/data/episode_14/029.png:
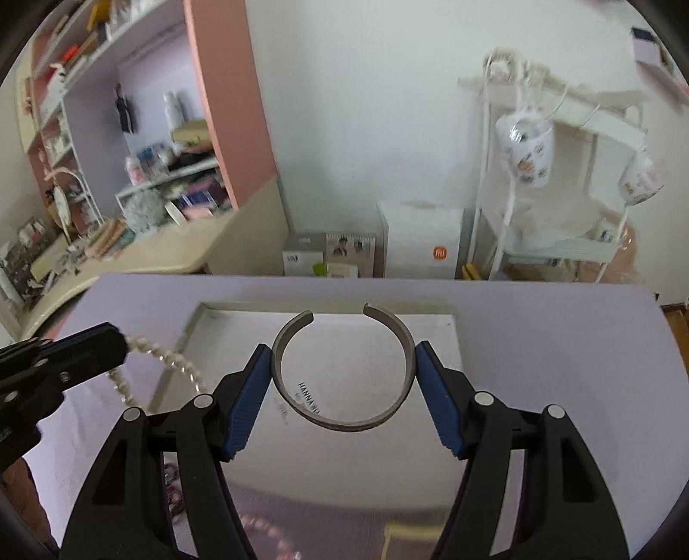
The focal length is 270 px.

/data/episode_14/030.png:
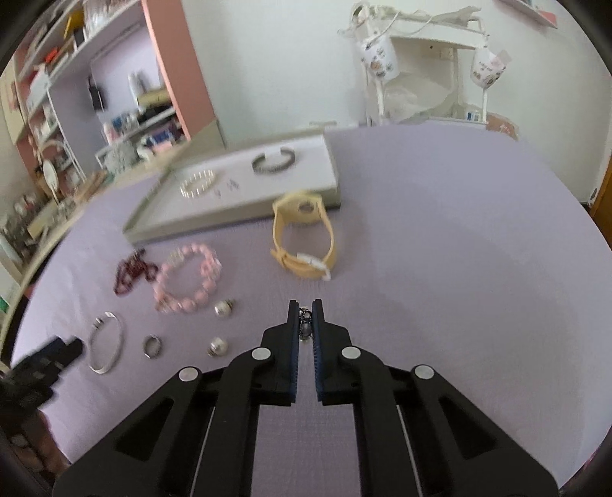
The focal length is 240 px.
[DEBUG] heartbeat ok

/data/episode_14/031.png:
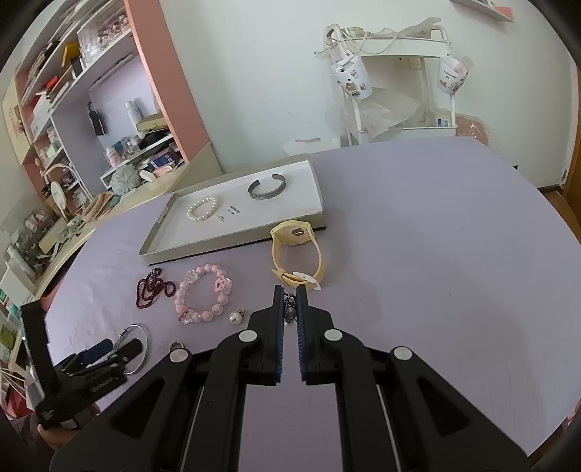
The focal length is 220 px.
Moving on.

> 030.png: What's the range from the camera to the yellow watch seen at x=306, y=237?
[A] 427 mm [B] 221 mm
B
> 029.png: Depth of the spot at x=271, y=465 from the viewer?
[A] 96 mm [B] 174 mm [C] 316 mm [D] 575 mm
B
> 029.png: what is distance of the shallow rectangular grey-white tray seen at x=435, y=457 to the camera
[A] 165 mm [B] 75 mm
A
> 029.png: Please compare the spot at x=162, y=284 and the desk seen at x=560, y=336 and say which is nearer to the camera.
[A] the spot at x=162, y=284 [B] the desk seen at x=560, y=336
B
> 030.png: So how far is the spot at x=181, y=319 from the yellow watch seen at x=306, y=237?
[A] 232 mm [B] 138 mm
B
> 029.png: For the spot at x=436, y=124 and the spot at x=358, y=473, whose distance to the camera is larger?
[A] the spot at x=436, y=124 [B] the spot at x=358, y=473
A
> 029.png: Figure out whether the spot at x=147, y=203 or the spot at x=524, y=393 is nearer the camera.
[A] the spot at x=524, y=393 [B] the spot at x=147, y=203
A
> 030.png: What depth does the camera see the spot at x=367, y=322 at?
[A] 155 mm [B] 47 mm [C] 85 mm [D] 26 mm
A
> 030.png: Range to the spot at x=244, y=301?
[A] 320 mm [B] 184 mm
B
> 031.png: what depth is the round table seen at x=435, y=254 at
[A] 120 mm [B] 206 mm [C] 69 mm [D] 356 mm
B
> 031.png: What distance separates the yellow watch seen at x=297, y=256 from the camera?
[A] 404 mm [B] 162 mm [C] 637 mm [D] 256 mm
D
